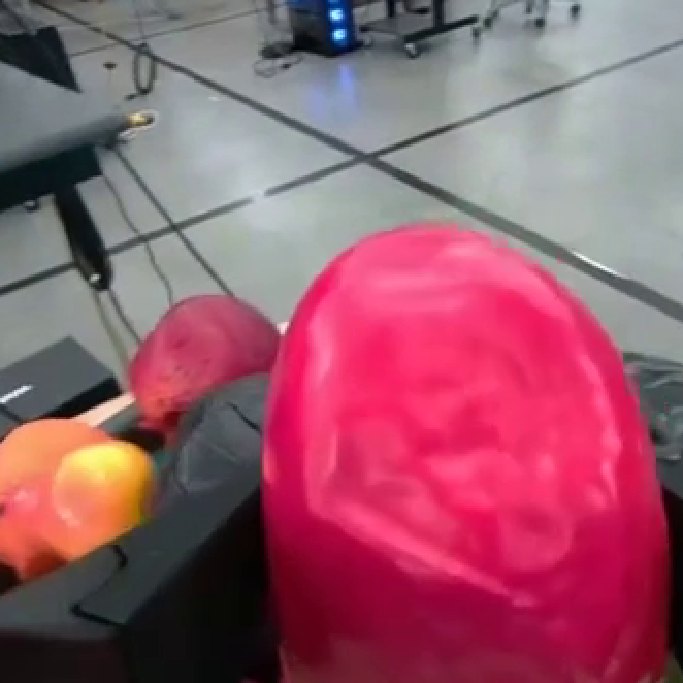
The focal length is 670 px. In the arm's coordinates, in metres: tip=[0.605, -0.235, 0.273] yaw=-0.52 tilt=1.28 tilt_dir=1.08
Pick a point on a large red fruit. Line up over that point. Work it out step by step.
Large red fruit: pixel (452, 475)
Where the gripper would land: (459, 490)
Error right in the image ≈ -0.002 m
Error up in the image ≈ -0.023 m (measured parallel to the ground, though from here the point appears above the landing spot)
Image right, in the arm's axes = (cos(yaw), sin(yaw)) = (cos(-0.52), sin(-0.52)) = (0.868, -0.497)
Image up, in the arm's axes = (-sin(yaw), cos(yaw)) = (0.497, 0.868)
Move = error right × image right + error up × image up = -0.002 × (0.868, -0.497) + (-0.023) × (0.497, 0.868) = (-0.013, -0.019) m
Target = tip + move = (0.605, -0.235) + (-0.013, -0.019) = (0.592, -0.254) m
Length of the move = √((-0.013)² + (-0.019)²) = 0.023 m
Lined up before the move (within 0.02 m)? 0.023 ≥ 0.02, so no
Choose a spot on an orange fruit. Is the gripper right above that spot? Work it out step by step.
Orange fruit: pixel (60, 496)
Where the gripper would land: (459, 490)
Error right in the image ≈ -0.091 m
Error up in the image ≈ 0.031 m
Image right, in the arm's axes = (cos(yaw), sin(yaw)) = (cos(-0.52), sin(-0.52)) = (0.868, -0.497)
Image up, in the arm's axes = (-sin(yaw), cos(yaw)) = (0.497, 0.868)
Move = error right × image right + error up × image up = -0.091 × (0.868, -0.497) + 0.031 × (0.497, 0.868) = (-0.064, 0.072) m
Target = tip + move = (0.605, -0.235) + (-0.064, 0.072) = (0.541, -0.163) m
Length of the move = √((-0.064)² + 0.072²) = 0.096 m
Lined up (within 0.02 m)? 0.096 ≥ 0.02, so no
